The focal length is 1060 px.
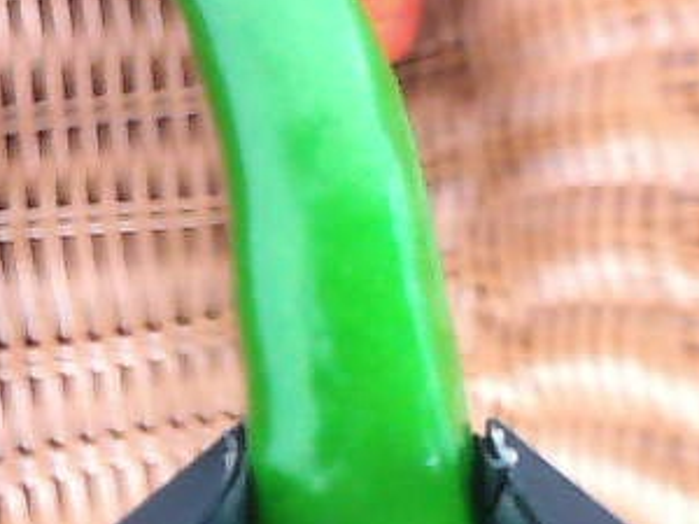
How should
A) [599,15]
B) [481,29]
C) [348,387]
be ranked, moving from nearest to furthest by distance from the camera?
1. [348,387]
2. [599,15]
3. [481,29]

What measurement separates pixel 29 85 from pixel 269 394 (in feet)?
0.354

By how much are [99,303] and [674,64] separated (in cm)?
11.0

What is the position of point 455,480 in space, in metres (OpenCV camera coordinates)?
(0.011, 0.023, 0.110)

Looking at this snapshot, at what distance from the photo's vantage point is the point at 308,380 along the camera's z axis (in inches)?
4.29

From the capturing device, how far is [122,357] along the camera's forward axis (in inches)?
7.80

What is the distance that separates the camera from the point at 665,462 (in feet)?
0.595

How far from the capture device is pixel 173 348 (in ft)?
0.655

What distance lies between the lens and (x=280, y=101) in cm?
11.4

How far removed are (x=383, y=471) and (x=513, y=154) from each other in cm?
10.6

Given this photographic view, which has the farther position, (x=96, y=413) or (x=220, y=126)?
(x=96, y=413)

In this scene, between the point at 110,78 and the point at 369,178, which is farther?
the point at 110,78

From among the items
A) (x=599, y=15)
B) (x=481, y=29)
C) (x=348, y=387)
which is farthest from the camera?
(x=481, y=29)

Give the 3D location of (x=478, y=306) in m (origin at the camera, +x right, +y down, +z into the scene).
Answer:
(0.026, 0.009, 0.210)

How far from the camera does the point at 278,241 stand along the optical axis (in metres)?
0.112

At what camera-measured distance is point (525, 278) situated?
0.661 feet

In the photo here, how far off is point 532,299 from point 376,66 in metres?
0.093

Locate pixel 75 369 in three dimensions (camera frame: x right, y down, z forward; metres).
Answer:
(-0.050, 0.020, 0.197)

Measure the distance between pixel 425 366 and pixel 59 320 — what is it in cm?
10.6

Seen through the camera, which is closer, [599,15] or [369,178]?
[369,178]

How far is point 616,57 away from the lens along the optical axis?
179 millimetres

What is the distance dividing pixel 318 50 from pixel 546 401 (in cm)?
10.7

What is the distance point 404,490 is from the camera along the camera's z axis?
10.7cm
